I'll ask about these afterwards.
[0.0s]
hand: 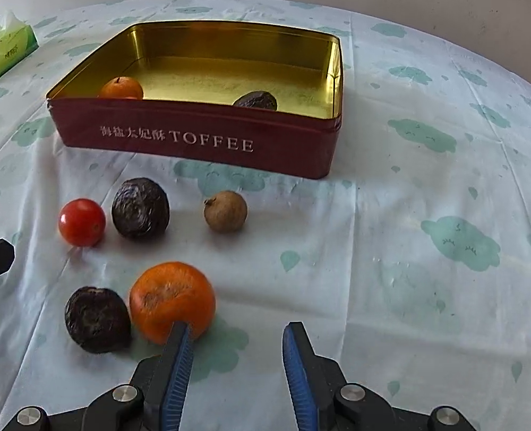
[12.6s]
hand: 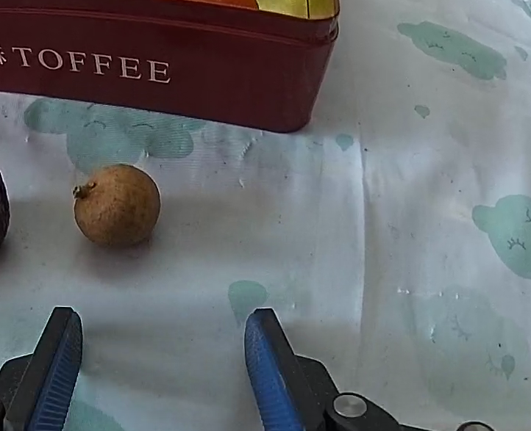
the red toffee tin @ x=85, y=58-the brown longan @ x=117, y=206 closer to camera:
the brown longan
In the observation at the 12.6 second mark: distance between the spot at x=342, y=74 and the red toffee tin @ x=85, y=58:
4.5 inches
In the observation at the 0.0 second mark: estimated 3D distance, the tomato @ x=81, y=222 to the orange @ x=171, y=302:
3.3 inches
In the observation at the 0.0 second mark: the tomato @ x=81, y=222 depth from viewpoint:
6.8 inches
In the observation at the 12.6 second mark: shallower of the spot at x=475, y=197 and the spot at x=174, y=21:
the spot at x=174, y=21
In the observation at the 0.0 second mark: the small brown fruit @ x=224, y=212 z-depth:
7.3 inches
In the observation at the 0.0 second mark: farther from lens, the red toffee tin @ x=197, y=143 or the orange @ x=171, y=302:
the red toffee tin
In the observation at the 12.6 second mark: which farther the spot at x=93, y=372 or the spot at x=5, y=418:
the spot at x=93, y=372
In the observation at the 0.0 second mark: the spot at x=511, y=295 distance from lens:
7.2 inches
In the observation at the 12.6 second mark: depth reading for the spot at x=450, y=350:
5.5 inches
